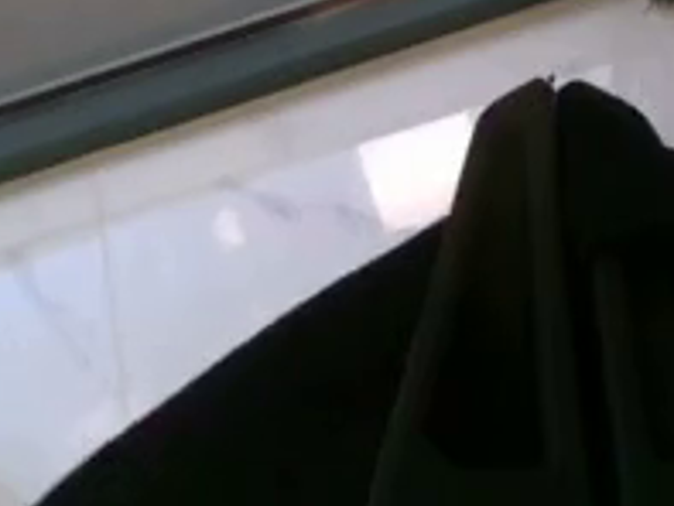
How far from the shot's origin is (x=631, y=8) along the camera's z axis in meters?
1.504

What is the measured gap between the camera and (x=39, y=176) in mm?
1599

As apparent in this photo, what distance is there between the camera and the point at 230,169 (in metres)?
1.527

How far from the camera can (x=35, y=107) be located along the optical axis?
1.593 metres

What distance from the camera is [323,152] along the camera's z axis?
1.504 meters

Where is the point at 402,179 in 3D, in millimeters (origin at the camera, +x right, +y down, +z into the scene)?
(87, -96, 1452)

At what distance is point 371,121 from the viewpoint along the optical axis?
4.961ft

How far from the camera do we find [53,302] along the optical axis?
4.877 feet

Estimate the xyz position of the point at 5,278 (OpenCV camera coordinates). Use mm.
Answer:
(-430, 31, 1525)

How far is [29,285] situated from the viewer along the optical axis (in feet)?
4.951

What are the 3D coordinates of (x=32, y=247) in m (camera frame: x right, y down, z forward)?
(-0.400, -0.010, 1.540)

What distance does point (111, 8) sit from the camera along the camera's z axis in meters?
1.499
